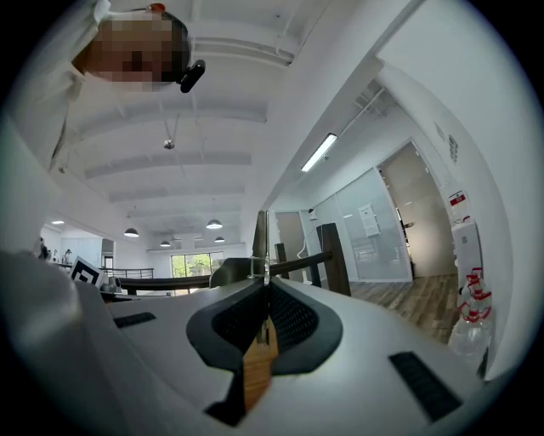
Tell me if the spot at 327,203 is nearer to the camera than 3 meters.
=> no
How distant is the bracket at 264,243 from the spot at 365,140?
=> 3.39 meters
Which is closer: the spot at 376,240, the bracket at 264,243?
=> the bracket at 264,243
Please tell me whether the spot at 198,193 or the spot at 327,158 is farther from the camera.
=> the spot at 198,193
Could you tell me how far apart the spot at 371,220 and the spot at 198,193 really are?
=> 5.04 meters
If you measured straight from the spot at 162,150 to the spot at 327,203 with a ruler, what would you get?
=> 4.58 meters
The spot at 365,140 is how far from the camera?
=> 2.23 meters
